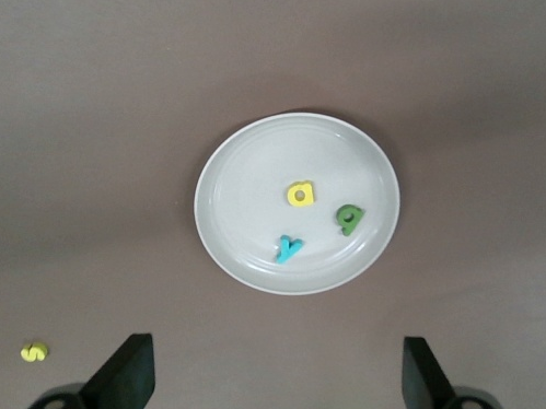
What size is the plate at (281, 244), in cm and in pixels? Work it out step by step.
True size ~ 19.7 cm
Edge pixels: (195, 203), (398, 203)
Apparent size = 398 - 195 = 203 px
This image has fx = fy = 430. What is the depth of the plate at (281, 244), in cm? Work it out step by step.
Depth = focal length * true size / apparent size = 430 * 19.7 / 203 = 41.7 cm
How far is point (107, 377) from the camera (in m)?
0.12
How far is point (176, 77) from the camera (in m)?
0.37
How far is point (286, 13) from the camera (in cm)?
35.7
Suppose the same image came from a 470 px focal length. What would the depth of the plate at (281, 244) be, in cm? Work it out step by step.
Depth = focal length * true size / apparent size = 470 * 19.7 / 203 = 45.6 cm
